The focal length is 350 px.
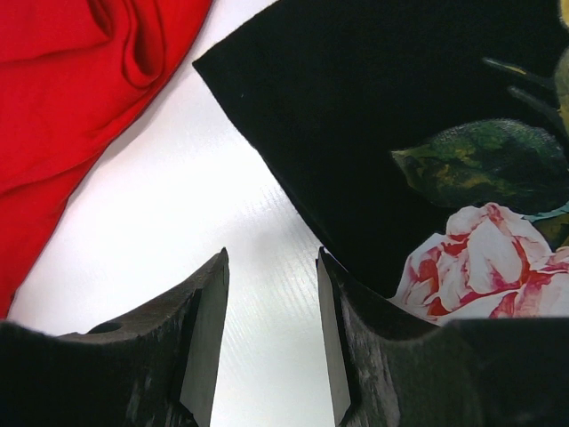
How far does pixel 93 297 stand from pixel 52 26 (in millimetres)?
181

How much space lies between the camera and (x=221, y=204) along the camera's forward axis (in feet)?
0.63

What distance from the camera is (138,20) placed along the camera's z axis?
0.575 ft

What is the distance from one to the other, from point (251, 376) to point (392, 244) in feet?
0.49

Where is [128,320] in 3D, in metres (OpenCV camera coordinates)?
(-0.037, 0.025, 0.081)

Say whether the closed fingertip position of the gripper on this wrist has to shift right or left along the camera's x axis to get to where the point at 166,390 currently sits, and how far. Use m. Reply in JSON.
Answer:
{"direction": "left", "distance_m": 0.020}

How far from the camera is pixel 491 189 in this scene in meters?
0.10

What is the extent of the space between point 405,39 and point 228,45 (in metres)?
0.06

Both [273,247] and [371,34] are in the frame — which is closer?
[371,34]

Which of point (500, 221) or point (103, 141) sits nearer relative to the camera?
point (500, 221)

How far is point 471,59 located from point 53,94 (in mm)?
229

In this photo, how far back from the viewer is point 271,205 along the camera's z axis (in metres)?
0.18

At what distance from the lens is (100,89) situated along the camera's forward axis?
0.20m

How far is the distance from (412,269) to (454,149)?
0.04 metres

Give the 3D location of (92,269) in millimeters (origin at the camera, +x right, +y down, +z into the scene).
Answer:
(-142, 40, 253)

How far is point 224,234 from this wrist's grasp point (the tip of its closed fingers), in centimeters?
5.7

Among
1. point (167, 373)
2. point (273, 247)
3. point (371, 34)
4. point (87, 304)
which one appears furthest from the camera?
point (87, 304)

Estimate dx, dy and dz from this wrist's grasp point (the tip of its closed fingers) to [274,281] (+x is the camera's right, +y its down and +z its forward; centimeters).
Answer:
(-0.1, 1.7, 4.3)

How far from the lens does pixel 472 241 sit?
10.7cm

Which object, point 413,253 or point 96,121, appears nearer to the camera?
point 413,253

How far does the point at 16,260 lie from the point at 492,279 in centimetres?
32.5

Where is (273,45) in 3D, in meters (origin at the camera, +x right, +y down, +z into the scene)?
(-0.004, -0.056, 0.114)

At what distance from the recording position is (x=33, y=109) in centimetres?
22.2

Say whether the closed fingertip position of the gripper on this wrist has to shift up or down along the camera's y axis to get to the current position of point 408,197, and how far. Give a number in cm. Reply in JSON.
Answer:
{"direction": "up", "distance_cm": 2.5}

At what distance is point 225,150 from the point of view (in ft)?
0.60

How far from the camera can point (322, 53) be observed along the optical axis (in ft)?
0.36

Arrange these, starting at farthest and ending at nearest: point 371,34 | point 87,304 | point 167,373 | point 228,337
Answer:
point 87,304
point 228,337
point 371,34
point 167,373
